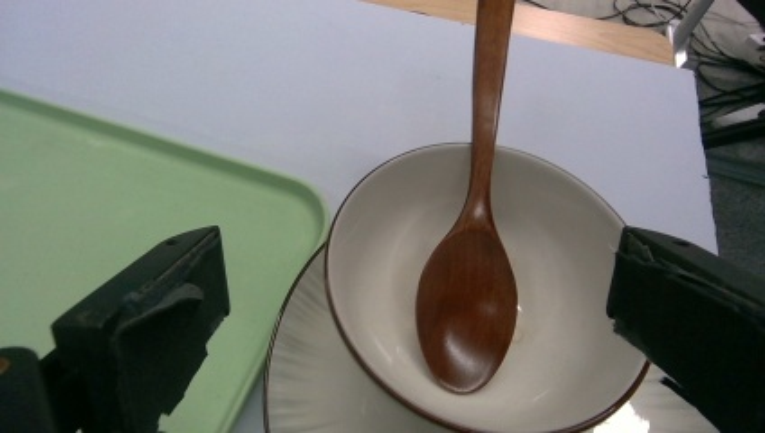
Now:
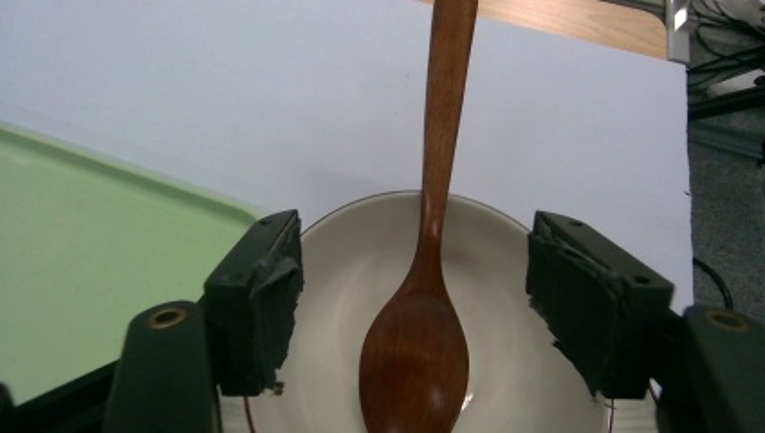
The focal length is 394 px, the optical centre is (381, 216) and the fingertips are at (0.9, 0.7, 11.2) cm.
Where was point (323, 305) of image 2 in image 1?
[378, 253]
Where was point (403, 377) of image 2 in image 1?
[455, 314]
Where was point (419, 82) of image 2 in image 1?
[452, 81]
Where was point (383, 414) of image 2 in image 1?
[439, 344]
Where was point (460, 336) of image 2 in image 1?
[509, 273]
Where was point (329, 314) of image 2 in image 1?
[383, 261]
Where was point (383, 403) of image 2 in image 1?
[438, 335]
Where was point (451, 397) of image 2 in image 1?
[502, 330]
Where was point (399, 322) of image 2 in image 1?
[451, 260]
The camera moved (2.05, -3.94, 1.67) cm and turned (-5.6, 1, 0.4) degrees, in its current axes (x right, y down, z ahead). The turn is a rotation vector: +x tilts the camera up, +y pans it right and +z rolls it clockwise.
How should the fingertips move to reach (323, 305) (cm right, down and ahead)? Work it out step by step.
In image 1: (378, 253)
Lens distortion: small
Without the rotation = (378, 253) rotated by (5.6, -1, -0.4) degrees = (371, 214)
Parallax in y = 214 - 305 = -91 px
Pixels from centre = 214 - 216 = -2 px
Depth = (focal length * move down - pixels from centre * move ahead) / parallax = (394 * (-3.94) - (-2) * 1.67) / (-91) = (-1552.36 - (-3.34)) / (-91) = -1549.02 / (-91) = 17.0 cm
Right of the camera = (x - centre x) * depth / focal length = (323 - 381) * 17.0 / 394 = -2.5 cm
Down from the camera = (y - centre y) * depth / focal length = (305 - 216) * 17.0 / 394 = 3.8 cm
From the fingertips = (right, down, depth) - fingertips = (-2.5, 3.8, 17.0) - (0.9, 0.7, 11.2) = (-3.4, 3.1, 5.8) cm
Between the fingers? no
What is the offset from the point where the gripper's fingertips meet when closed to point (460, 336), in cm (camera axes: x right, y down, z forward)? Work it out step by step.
In image 1: (509, 273)
Lens distortion: small
Without the rotation = (509, 273) rotated by (5.6, -1, -0.4) degrees = (501, 233)
Parallax in y = 233 - 336 = -103 px
Pixels from centre = 233 - 216 = 17 px
Depth = (focal length * move down - pixels from centre * move ahead) / parallax = (394 * (-3.94) - 17 * 1.67) / (-103) = (-1552.36 - 28.39) / (-103) = -1580.75 / (-103) = 15.3 cm
Right of the camera = (x - centre x) * depth / focal length = (460 - 381) * 15.3 / 394 = 3.1 cm
Down from the camera = (y - centre y) * depth / focal length = (336 - 216) * 15.3 / 394 = 4.7 cm
From the fingertips = (right, down, depth) - fingertips = (3.1, 4.7, 15.3) - (0.9, 0.7, 11.2) = (2.2, 4.0, 4.1) cm
Between the fingers? no
